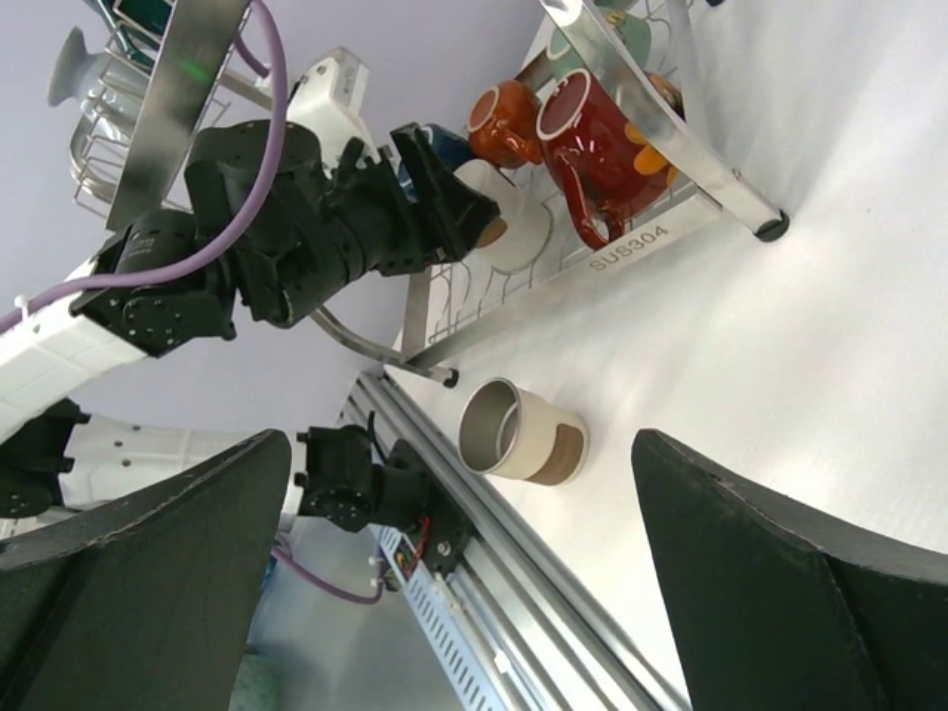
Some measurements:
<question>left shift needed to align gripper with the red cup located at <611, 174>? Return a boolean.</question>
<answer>false</answer>
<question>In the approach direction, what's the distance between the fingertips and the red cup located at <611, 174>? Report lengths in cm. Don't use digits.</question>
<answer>twenty-eight centimetres</answer>
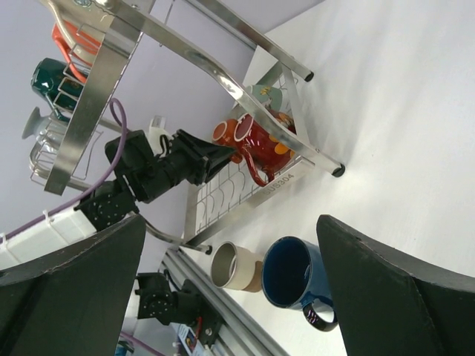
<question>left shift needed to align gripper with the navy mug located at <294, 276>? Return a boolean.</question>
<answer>false</answer>
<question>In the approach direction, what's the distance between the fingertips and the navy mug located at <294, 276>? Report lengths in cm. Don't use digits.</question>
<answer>eight centimetres</answer>
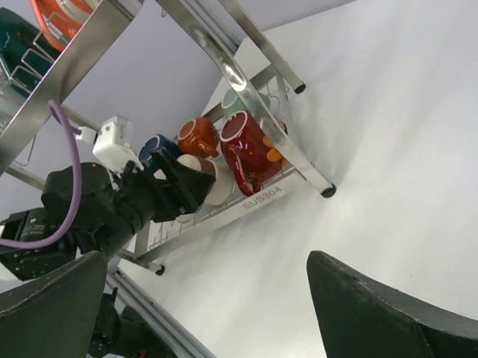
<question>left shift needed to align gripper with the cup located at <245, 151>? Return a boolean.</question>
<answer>false</answer>
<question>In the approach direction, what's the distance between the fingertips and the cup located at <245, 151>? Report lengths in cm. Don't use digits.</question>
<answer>thirty centimetres</answer>
